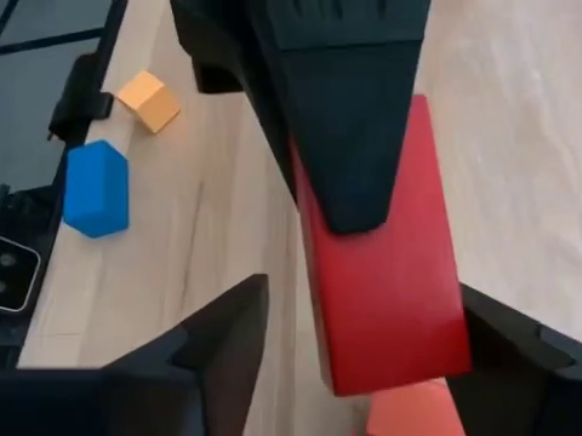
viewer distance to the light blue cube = 266 mm.
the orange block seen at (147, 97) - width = 41 mm.
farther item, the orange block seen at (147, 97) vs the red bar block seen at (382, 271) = The orange block.
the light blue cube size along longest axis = 66 mm.
